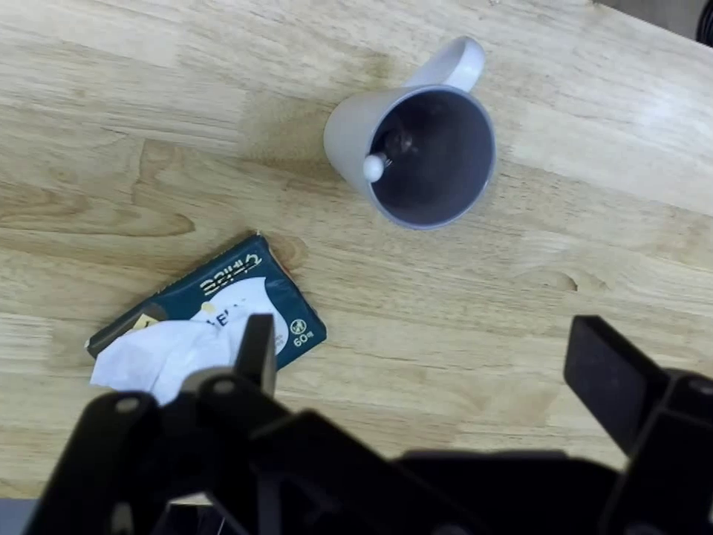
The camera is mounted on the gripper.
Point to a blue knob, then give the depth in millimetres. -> not visible
